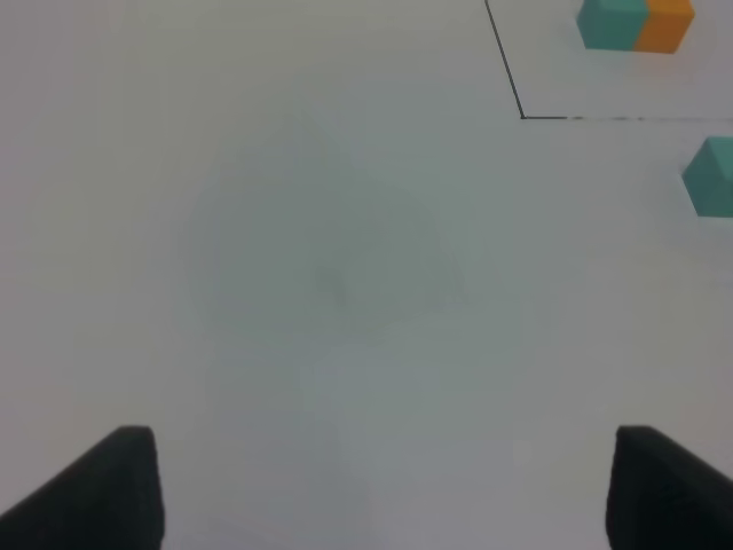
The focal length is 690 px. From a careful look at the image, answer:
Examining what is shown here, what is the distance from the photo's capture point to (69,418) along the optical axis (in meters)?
0.353

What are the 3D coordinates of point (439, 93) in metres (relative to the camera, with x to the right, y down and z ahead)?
(0.054, -0.130, 0.510)

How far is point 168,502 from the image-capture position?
1.089ft

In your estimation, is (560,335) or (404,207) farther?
(404,207)

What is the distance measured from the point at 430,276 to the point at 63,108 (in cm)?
27.6

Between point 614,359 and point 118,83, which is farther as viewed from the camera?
point 118,83

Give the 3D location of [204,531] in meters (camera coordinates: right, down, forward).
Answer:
(-0.074, 0.120, 0.326)

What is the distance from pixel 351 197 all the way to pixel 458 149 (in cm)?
8.7

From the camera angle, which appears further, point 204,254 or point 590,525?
point 204,254

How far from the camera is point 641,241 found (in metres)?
0.441

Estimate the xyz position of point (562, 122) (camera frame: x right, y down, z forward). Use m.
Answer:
(0.141, -0.106, 0.500)

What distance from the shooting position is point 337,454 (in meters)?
0.351

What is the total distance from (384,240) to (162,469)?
0.183 meters

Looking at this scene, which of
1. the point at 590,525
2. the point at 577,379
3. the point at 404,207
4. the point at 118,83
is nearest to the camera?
the point at 590,525

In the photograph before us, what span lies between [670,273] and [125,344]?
32.2 cm

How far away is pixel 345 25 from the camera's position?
0.548 m

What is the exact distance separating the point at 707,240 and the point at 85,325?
1.239 ft

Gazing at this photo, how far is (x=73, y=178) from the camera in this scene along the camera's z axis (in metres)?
0.443

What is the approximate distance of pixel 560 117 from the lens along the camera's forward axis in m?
0.503

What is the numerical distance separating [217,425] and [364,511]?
0.282 feet

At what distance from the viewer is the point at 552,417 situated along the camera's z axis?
36.9 cm

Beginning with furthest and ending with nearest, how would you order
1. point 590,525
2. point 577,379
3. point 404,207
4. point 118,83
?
point 118,83, point 404,207, point 577,379, point 590,525

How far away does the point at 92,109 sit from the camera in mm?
479
